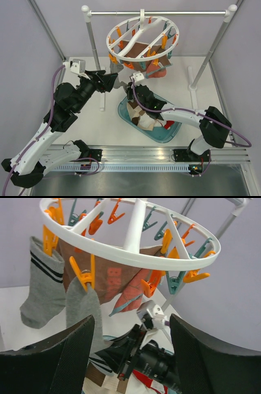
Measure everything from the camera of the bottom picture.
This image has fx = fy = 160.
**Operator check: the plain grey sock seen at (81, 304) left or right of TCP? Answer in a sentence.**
In this image, the plain grey sock seen at (81, 304) sits on the gripper's left.

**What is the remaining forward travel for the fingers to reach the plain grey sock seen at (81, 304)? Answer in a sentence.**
The axial distance from the jaws to the plain grey sock seen at (81, 304) is 7.9 cm.

